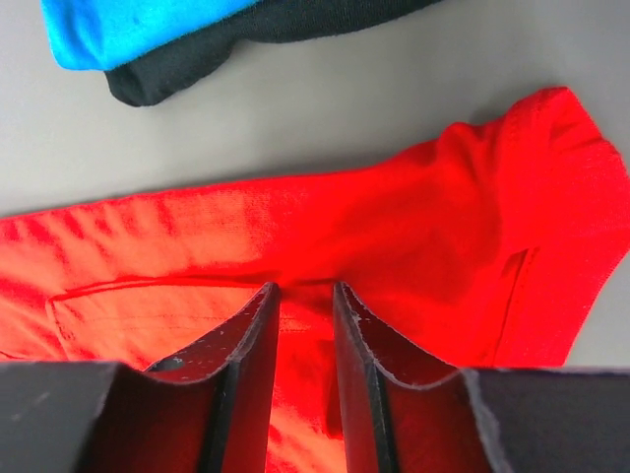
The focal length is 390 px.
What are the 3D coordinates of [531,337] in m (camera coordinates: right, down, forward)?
(0.073, 0.033, 0.130)

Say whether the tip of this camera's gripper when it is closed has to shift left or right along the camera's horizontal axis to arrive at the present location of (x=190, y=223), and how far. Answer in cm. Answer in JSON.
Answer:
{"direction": "left", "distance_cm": 4.9}

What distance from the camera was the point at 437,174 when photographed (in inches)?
4.66

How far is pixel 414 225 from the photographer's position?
127mm

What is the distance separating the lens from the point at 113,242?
186 mm

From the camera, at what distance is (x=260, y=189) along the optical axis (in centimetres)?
14.5

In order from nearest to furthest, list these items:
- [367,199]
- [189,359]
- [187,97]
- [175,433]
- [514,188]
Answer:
1. [175,433]
2. [189,359]
3. [514,188]
4. [367,199]
5. [187,97]

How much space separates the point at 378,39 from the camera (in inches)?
5.02

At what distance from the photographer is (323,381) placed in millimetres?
156

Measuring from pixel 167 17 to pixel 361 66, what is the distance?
0.205 ft

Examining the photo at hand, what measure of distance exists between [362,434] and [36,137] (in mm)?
218

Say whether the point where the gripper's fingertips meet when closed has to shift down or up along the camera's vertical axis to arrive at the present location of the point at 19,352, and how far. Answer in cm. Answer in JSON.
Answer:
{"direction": "down", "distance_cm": 5.5}

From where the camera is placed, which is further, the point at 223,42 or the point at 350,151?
the point at 350,151

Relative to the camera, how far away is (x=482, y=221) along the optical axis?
115 mm

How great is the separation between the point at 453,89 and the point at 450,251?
52 millimetres

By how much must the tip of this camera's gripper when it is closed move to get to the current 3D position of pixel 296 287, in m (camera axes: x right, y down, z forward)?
(-0.003, -0.002, 0.003)

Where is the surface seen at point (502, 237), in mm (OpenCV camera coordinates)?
(55, -1, 112)

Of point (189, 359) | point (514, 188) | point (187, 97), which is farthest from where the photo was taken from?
point (187, 97)

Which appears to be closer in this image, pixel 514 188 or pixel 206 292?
pixel 514 188

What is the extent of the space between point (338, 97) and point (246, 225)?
58 millimetres

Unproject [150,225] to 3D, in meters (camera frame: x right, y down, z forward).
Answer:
(-0.074, -0.007, 0.173)

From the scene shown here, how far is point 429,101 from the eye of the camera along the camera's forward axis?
5.00 inches

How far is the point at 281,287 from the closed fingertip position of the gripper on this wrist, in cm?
1.2

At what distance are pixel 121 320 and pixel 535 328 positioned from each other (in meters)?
0.184

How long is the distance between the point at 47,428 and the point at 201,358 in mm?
50

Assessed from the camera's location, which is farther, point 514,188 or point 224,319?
point 224,319

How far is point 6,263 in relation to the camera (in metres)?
0.222
